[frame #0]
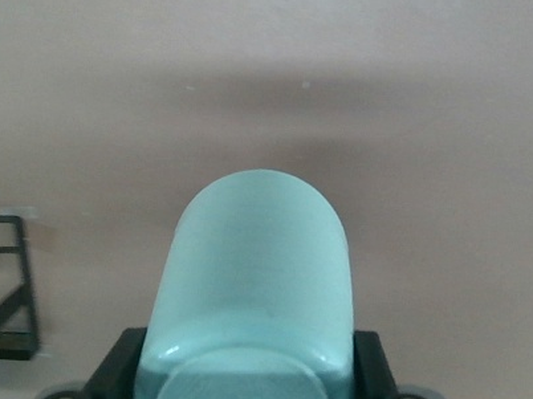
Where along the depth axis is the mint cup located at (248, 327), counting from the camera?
Estimated at 0.124 m.
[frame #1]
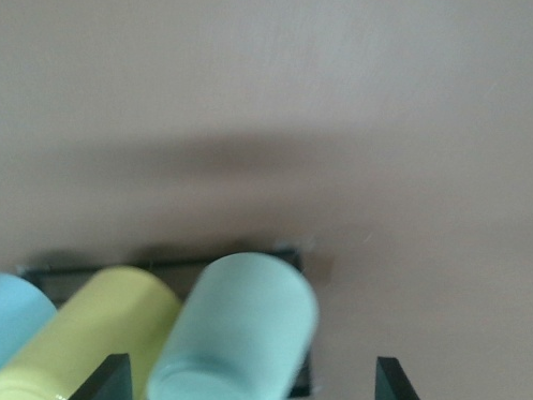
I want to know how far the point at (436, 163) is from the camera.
About 0.297 m from the camera.
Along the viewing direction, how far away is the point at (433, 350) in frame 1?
Depth: 0.334 m.
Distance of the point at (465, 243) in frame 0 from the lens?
That's 0.421 m.
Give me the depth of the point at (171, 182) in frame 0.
About 0.417 m.
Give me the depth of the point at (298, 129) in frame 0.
About 0.398 m from the camera.
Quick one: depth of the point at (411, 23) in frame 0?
I'd estimate 0.368 m.
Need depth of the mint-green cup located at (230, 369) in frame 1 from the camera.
I'd estimate 0.169 m.
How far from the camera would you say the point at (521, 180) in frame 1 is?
Depth: 0.298 m.
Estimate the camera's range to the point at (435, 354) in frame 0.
Around 0.456 m.
